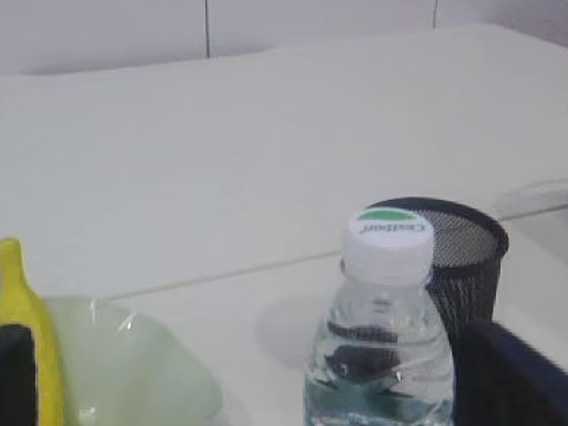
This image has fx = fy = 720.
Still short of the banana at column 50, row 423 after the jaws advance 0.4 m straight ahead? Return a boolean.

False

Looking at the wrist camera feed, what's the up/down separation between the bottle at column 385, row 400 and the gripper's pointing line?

Down: 0.096 m.

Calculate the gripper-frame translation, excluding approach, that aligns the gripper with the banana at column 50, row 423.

Left: 0.095 m / down: 0.171 m.

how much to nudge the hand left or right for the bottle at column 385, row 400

Right: 0.053 m.

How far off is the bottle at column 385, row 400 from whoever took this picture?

0.265 m.

